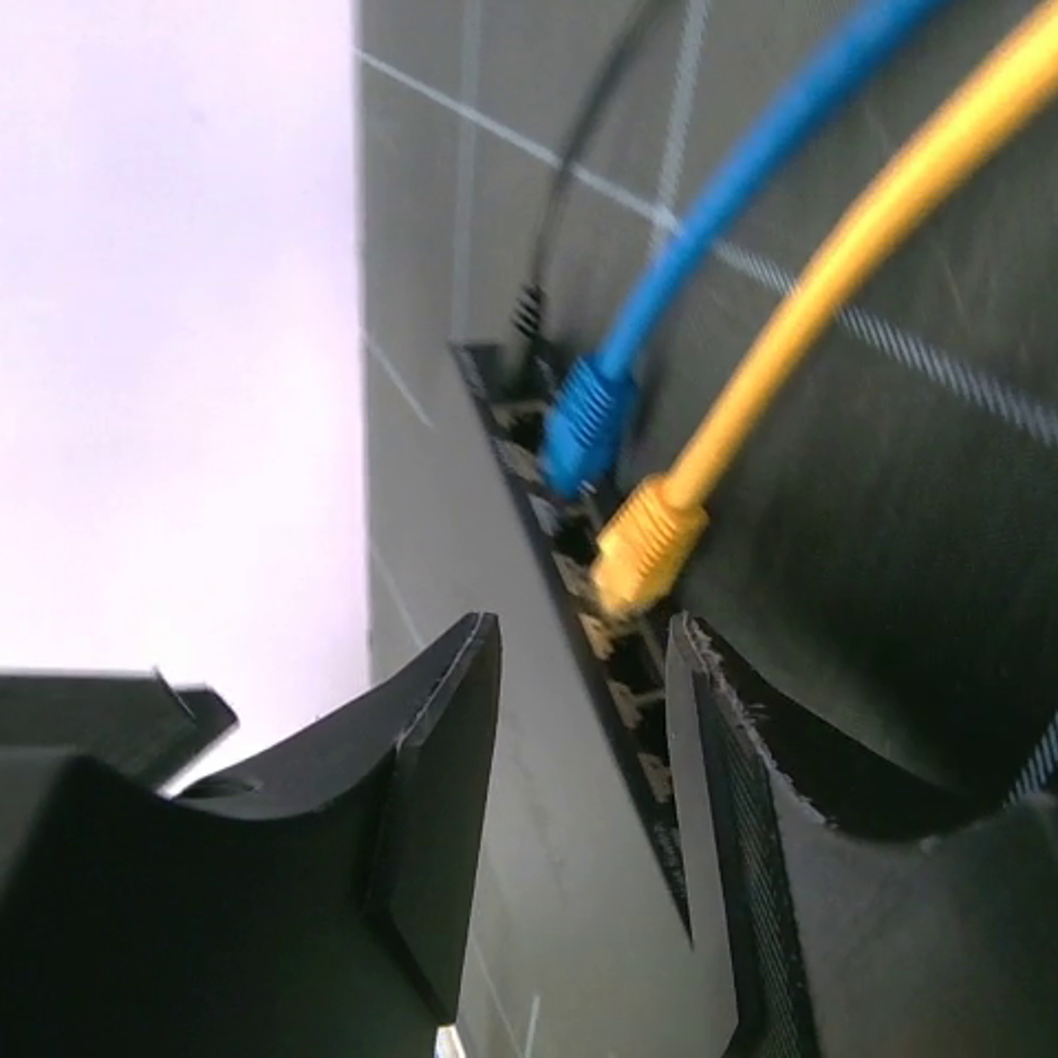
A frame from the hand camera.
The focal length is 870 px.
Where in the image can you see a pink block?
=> no pink block in this image
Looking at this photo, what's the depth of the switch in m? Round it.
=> 0.16 meters
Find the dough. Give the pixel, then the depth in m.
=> no dough visible
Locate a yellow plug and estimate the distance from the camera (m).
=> <649, 541>, 0.15 meters
